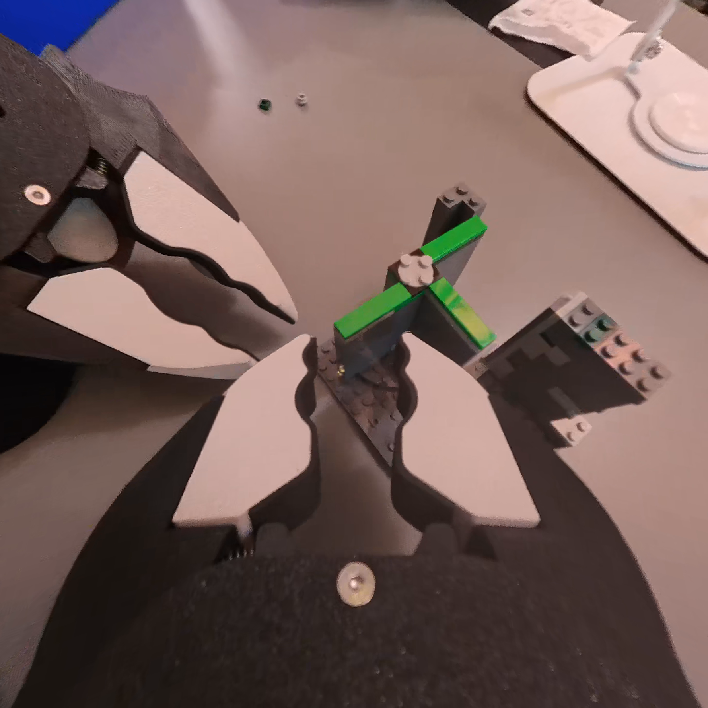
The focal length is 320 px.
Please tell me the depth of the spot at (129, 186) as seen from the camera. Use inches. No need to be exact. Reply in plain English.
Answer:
The camera sees the spot at (129, 186) at a depth of 5 inches.
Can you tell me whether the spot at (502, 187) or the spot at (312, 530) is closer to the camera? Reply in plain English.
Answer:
The nearer to the camera, of the spot at (502, 187) and the spot at (312, 530), is the spot at (312, 530).
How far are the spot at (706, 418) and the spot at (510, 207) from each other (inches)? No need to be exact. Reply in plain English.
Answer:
Measured point to point, the spot at (706, 418) and the spot at (510, 207) are 7 inches apart.
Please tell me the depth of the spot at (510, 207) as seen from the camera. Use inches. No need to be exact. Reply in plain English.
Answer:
Looking through the camera, the spot at (510, 207) is about 9 inches away.
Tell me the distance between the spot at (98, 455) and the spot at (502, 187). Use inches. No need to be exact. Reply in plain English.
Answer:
The Euclidean distance from the spot at (98, 455) to the spot at (502, 187) measures 12 inches.
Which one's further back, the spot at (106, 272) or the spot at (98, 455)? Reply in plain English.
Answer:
Comparing the spot at (98, 455) and the spot at (106, 272), the more distant object is the spot at (98, 455).
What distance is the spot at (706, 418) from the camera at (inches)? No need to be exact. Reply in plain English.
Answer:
The camera sees the spot at (706, 418) at a depth of 7 inches.
